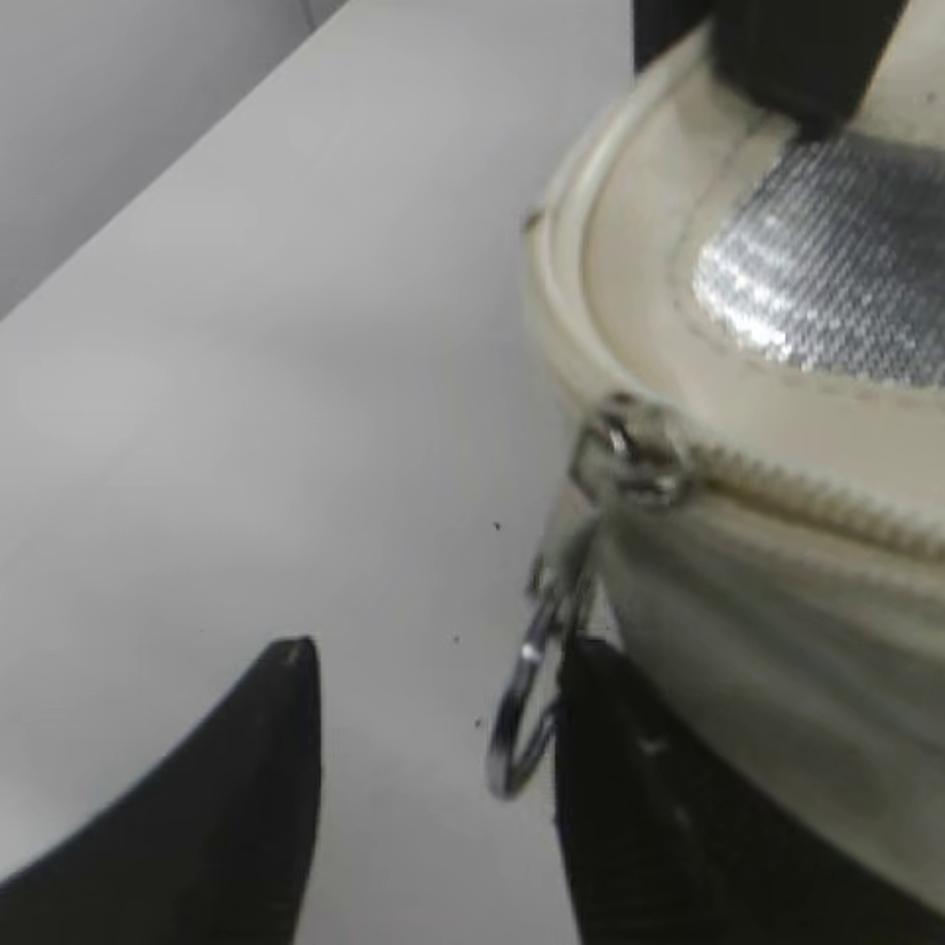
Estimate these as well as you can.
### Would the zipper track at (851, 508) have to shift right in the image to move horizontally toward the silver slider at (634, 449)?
no

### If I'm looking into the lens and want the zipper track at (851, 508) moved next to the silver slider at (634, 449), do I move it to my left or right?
right

